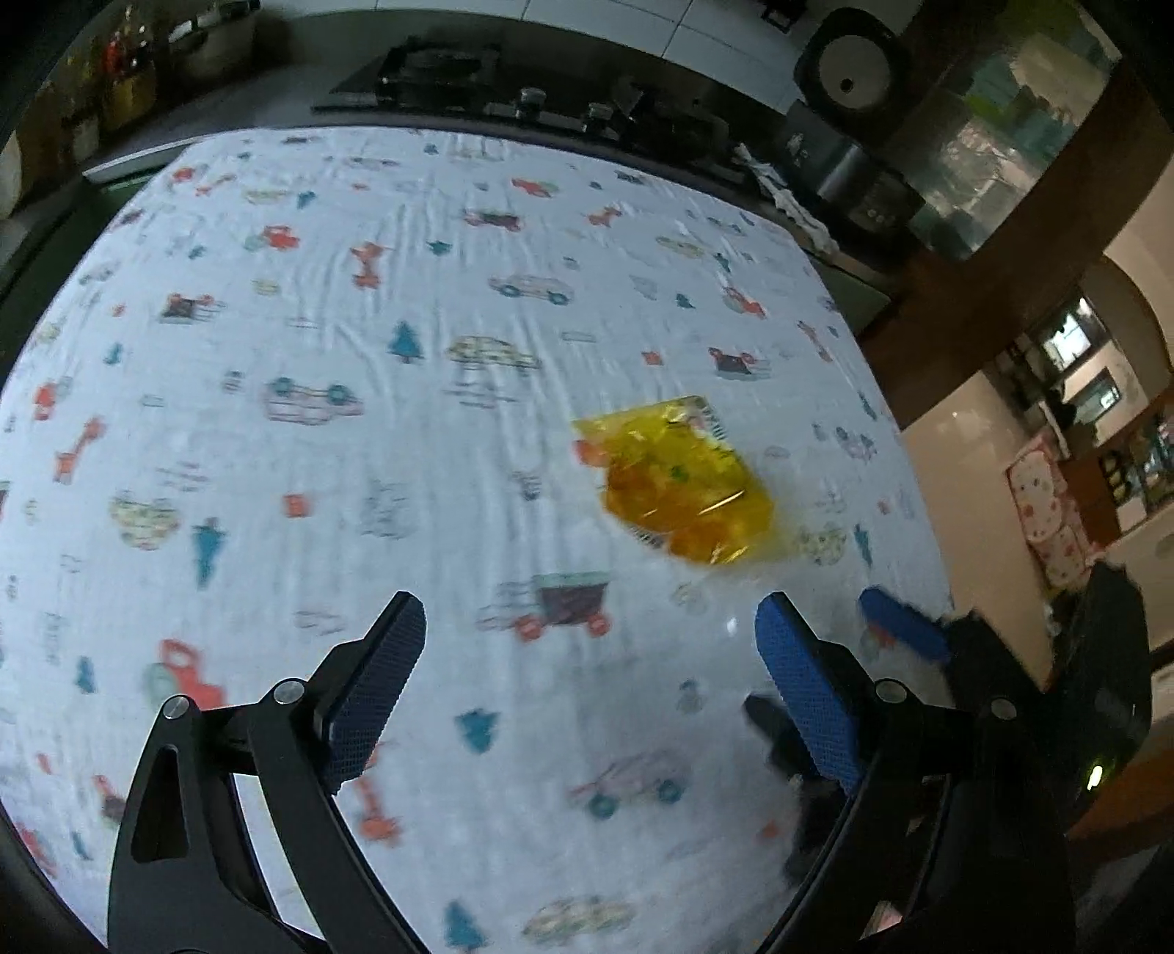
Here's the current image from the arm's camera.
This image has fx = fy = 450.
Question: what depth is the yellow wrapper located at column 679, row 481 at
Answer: around 20.6 cm

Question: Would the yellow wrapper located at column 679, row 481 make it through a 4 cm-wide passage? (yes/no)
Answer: no

